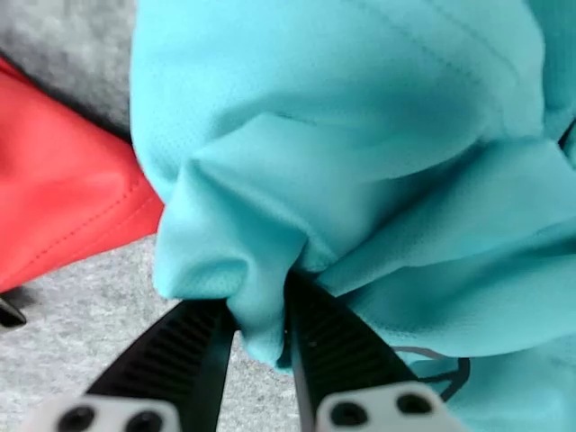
Which has the larger distance to the camera, the spot at pixel x=540, y=241 or the spot at pixel x=130, y=358?
Answer: the spot at pixel x=540, y=241
Q: distance between the spot at pixel x=524, y=76 and the spot at pixel x=147, y=42? Use cm.
Answer: 8.7 cm
depth of the spot at pixel x=147, y=42
Use cm.
Answer: 9.2 cm
What's the camera depth reading for the spot at pixel x=217, y=57? Use cm.
Answer: 9.2 cm
